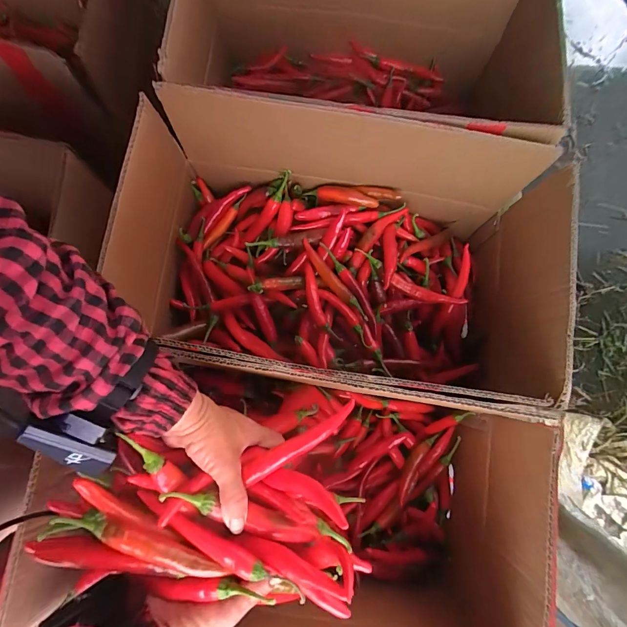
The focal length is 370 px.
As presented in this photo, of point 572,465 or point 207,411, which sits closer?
point 207,411

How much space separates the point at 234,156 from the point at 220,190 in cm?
10.5

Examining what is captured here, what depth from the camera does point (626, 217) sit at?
166.8cm

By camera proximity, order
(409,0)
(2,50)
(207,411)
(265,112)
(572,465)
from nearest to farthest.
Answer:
(207,411) → (265,112) → (2,50) → (409,0) → (572,465)

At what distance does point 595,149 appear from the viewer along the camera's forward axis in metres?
1.707

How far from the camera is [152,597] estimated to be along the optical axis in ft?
1.075

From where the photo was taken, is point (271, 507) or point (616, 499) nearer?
point (271, 507)

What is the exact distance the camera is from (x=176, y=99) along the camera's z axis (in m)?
0.474

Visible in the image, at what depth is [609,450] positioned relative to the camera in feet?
4.955

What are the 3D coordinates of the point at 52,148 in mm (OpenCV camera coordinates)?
(-337, -213, 478)

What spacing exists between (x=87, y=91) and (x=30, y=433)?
54.3 cm

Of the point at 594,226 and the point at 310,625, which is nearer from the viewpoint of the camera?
the point at 310,625

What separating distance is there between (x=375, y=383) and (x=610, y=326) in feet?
5.512

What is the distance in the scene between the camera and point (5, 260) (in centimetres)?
23.2

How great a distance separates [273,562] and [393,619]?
1.026 feet

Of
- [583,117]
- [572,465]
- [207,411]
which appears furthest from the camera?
[583,117]

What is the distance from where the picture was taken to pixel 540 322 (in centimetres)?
44.1

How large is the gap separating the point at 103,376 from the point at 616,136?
2.298 metres

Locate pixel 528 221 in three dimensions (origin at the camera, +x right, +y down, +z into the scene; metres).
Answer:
(0.300, -0.129, 0.518)

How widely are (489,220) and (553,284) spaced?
20.9 centimetres

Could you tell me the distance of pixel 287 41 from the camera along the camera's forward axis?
753mm

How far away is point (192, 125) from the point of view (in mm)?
523

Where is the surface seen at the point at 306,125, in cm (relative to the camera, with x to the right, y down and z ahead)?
(-0.8, -24.1, 47.5)
